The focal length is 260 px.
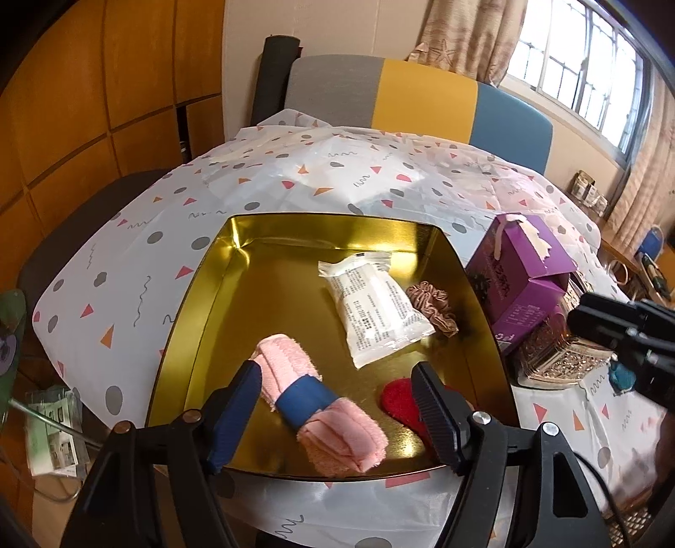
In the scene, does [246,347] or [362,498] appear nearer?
[362,498]

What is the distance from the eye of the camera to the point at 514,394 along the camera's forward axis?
0.22 m

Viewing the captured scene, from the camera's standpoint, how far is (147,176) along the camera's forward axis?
1.820 ft

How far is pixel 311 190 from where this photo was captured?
442mm

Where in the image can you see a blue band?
(320,404)

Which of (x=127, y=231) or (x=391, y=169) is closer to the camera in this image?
(x=127, y=231)

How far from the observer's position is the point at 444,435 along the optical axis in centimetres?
7.3

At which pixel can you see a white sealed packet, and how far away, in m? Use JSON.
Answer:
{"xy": [375, 312], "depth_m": 0.235}

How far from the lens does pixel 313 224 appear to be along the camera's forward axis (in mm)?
321

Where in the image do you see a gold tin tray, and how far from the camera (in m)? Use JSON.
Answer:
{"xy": [202, 320], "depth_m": 0.240}

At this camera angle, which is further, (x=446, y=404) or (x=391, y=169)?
(x=391, y=169)

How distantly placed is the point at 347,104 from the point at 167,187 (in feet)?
2.38

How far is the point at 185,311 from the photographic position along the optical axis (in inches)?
8.04

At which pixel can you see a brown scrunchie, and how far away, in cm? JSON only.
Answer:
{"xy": [434, 304], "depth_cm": 26.8}

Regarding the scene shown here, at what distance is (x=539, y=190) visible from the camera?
583 mm

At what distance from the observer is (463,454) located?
59 mm

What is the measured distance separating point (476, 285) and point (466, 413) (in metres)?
0.22

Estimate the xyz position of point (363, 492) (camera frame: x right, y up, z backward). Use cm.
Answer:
(2.2, -15.3, -15.7)

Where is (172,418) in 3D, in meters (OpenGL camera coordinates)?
(-0.131, -0.099, -0.161)

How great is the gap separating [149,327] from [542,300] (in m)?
0.40

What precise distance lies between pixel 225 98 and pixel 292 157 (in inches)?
43.48
